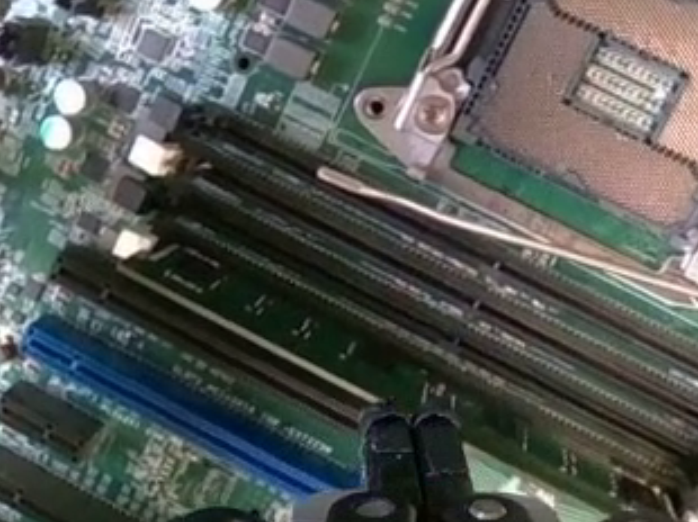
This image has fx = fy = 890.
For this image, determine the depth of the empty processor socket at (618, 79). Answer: Somewhere near 7.4 inches.
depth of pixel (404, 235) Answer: It's roughly 8.1 inches from the lens.
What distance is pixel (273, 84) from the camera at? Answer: Approximately 8.0 inches.
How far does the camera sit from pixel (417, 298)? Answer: It's 8.2 inches away.
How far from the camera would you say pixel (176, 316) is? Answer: Close to 8.2 inches.
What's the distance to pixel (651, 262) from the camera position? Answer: Approximately 7.8 inches.
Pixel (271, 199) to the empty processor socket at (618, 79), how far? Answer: I get 3.2 inches.
